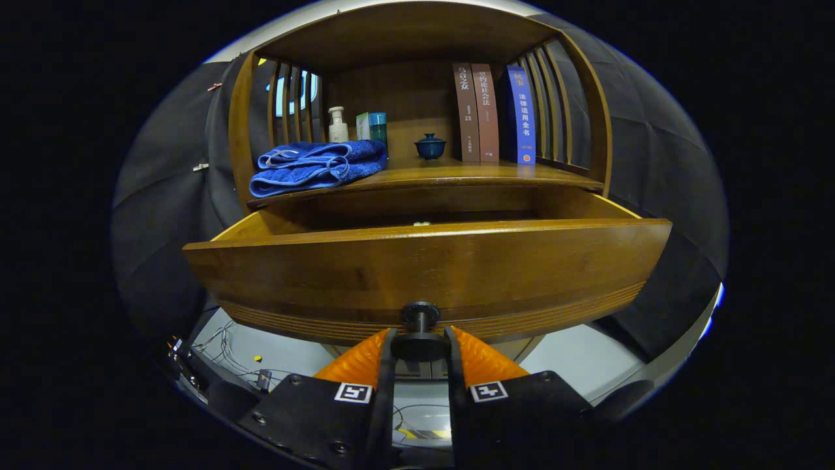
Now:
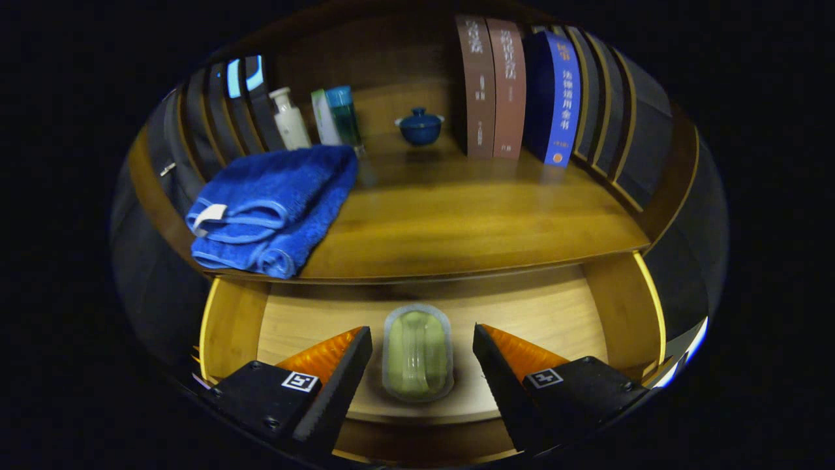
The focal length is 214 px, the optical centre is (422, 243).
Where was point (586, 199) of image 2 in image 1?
[546, 171]
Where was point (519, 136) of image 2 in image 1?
[497, 146]
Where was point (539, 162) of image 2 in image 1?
[513, 163]
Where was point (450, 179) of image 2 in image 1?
[450, 166]
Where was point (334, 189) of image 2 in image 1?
[374, 162]
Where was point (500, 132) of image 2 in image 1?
[483, 143]
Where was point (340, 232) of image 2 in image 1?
[376, 177]
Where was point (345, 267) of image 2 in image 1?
[381, 182]
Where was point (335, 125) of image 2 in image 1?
[372, 139]
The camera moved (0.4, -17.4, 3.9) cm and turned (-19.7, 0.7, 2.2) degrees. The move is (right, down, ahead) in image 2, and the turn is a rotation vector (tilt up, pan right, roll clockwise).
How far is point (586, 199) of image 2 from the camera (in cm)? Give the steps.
Match in image 1: (546, 171)
Lens distortion: too large to triangulate
Depth by eye ≈ 18.8 cm
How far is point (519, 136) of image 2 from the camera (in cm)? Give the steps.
Match in image 1: (497, 146)
Lens distortion: too large to triangulate
Depth by eye ≈ 22.5 cm
